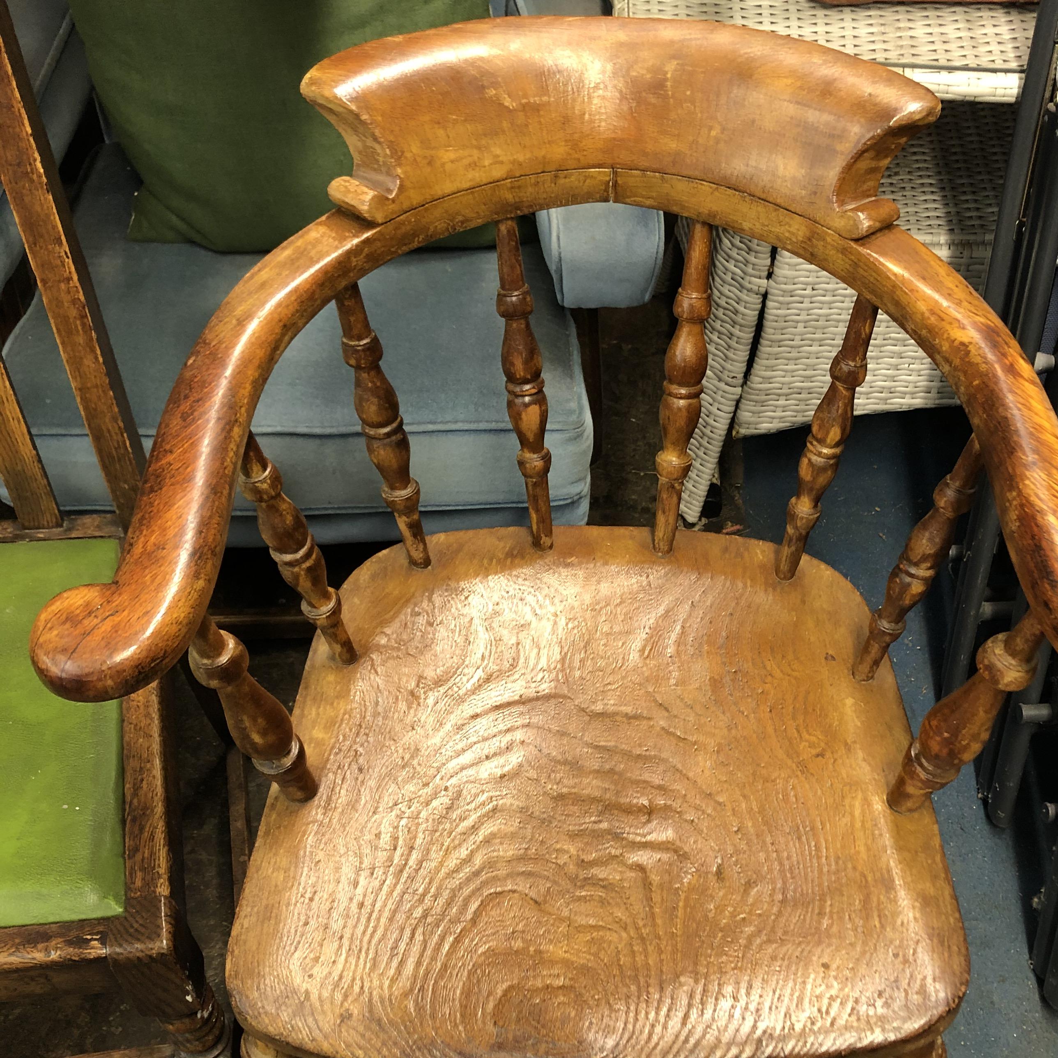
The z-distance from the camera to the bow-shaped back rail at (605, 148) is 1118 mm.
